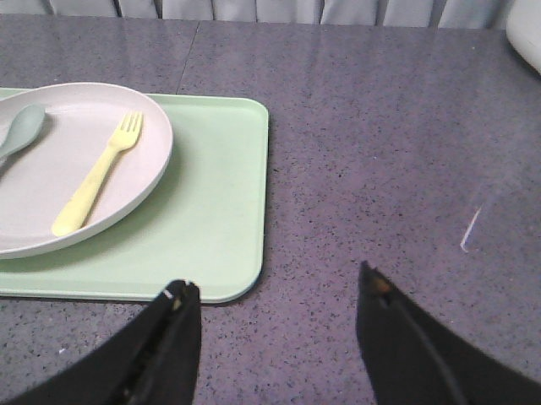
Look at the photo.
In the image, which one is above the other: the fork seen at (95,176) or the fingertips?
In the image, the fork seen at (95,176) is above the fingertips.

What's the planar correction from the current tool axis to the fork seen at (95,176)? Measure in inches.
It's 6.5 in to the left and 2.1 in down.

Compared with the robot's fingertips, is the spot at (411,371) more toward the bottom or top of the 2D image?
The spot at (411,371) is closer to the bottom edge than the robot's fingertips.

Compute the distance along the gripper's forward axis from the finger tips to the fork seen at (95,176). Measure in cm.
The fork seen at (95,176) is 27.1 cm ahead.

